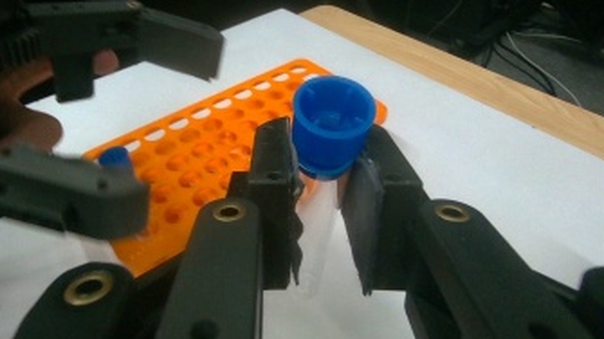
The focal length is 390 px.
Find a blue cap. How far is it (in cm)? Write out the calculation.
Position in the image: (334, 103)
Endpoints: (334, 76), (334, 177)
Size in pixels = 177 - 76 = 101 px
True size ≈ 2.0 cm
Depth = focal length · true size / size in pixels = 390 · 2.0 / 101 = 7.7 cm
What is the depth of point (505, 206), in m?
0.31
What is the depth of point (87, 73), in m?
0.18
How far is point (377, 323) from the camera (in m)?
0.25
